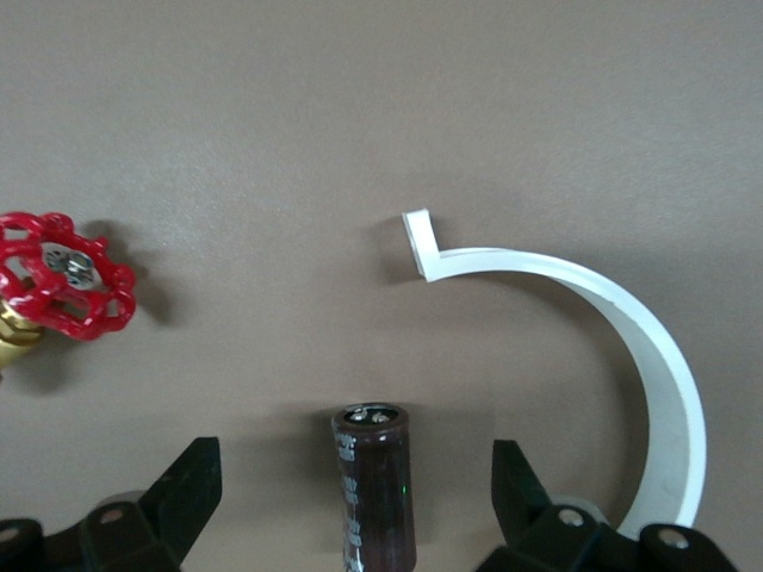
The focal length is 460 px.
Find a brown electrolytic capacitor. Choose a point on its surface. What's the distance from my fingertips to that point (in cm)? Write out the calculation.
Where the fingertips would meet: pixel (356, 465), depth ≈ 16.4 cm
Brown electrolytic capacitor: pixel (372, 489), depth ≈ 16.8 cm
Ahead = object depth - fingertip depth = 16.8 - 16.4 = 0.4 cm
Right of the fingertips ≈ 0.6 cm
Down from the fingertips ≈ 1.0 cm
Distance = √(ahead² + right² + down²) = √(0.4² + 0.6² + 1.0²) = 1.2 cm
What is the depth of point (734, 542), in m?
0.206
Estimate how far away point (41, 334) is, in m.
0.169
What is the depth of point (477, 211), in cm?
18.9
